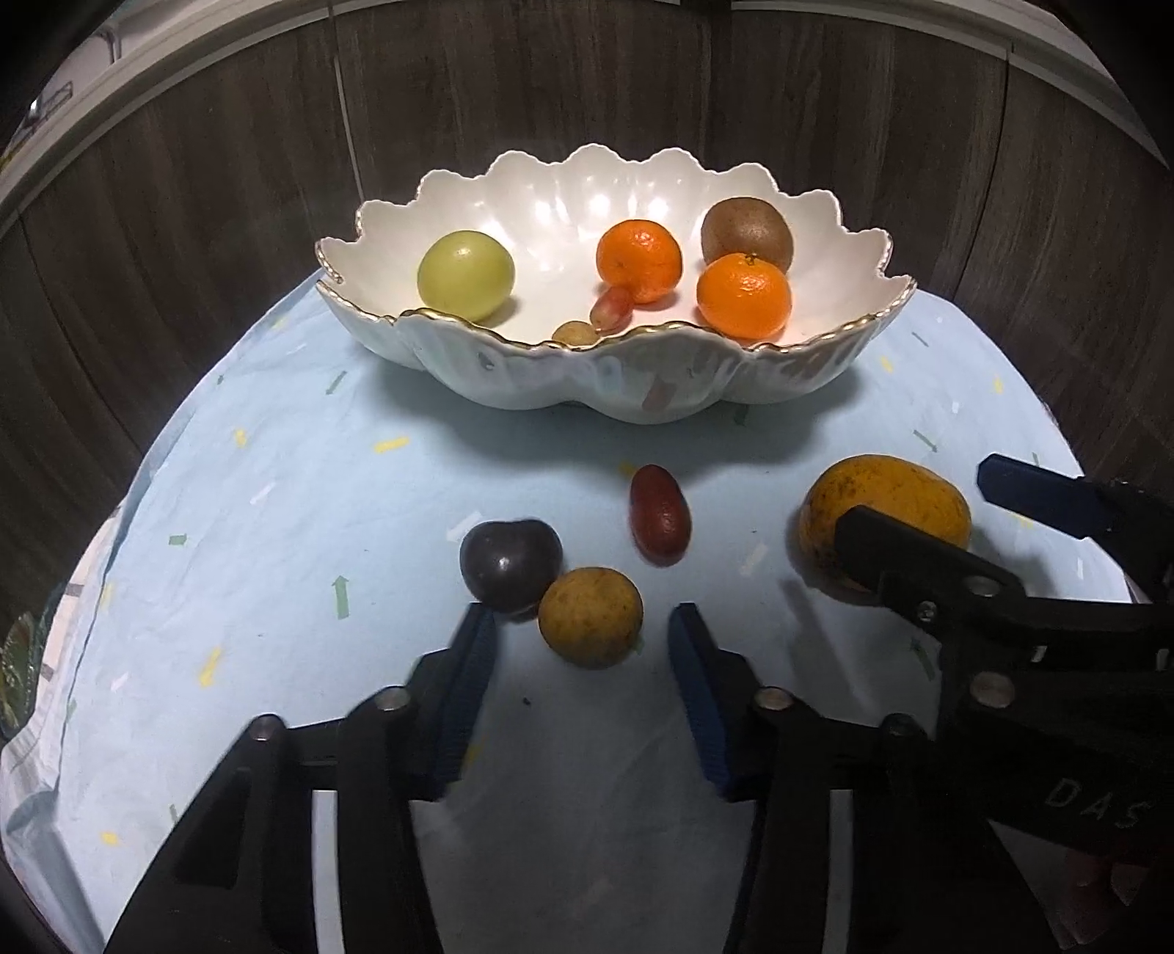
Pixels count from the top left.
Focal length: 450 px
To place the green fruit near <467, 273> at the kiwi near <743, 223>, the robot would have to move it horizontally to the right in the image.
If the green fruit near <467, 273> were picked up and set down at the bowl near <670, 365>, it would have traveled across the image to the right.
Vertical direction in the photo, the kiwi to the tan round fruit near <593, 610>: down.
With the tan round fruit near <593, 610> as reference, camera depth of the green fruit near <467, 273>: farther.
Considering only the image's vertical axis, the way the tan round fruit near <593, 610> lies from the bowl near <670, 365> is down.
